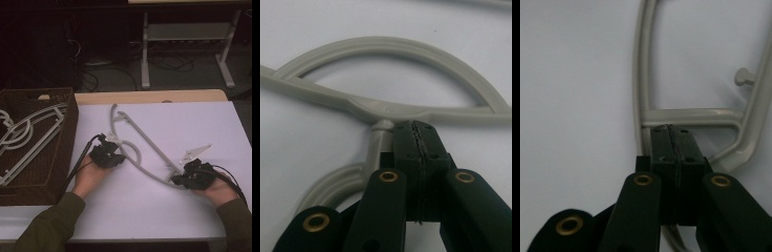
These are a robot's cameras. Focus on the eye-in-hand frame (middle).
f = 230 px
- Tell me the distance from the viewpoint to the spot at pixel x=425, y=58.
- 122 millimetres.
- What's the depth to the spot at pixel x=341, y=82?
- 119 millimetres.
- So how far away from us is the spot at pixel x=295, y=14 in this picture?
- 147 millimetres.
